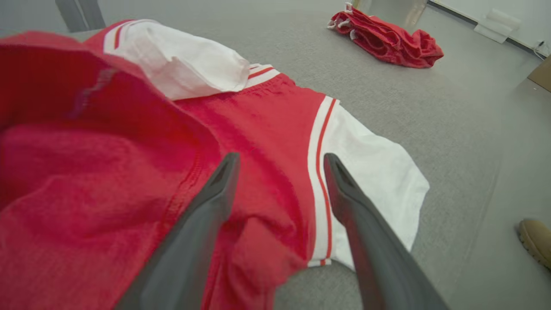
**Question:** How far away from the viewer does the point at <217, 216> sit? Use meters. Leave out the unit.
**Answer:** 0.08

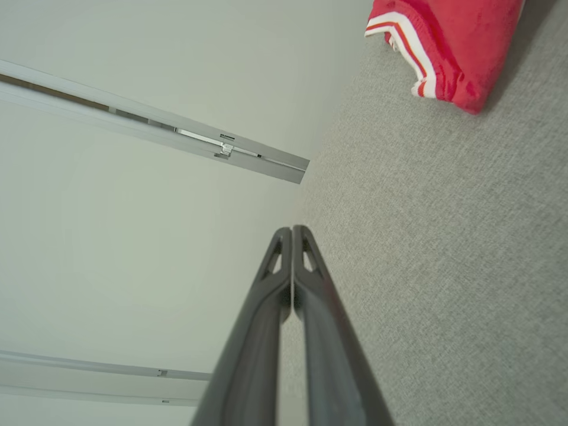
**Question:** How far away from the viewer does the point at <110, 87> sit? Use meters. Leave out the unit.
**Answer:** 0.63

